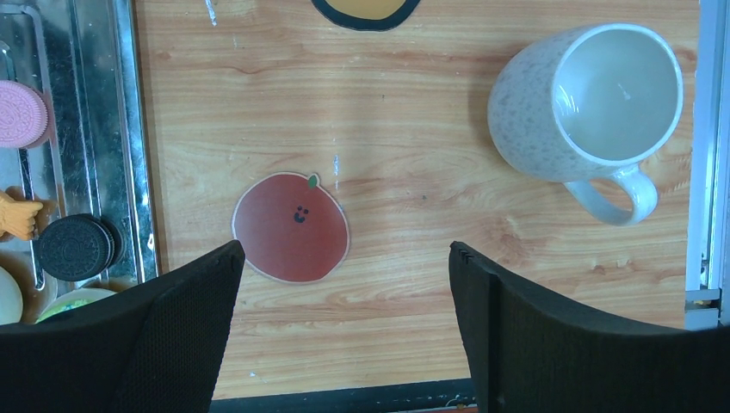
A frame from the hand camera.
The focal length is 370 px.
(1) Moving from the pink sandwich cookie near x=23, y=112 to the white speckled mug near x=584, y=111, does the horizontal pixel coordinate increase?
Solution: Yes
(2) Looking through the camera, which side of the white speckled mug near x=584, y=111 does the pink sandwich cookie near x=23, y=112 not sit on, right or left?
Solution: Right
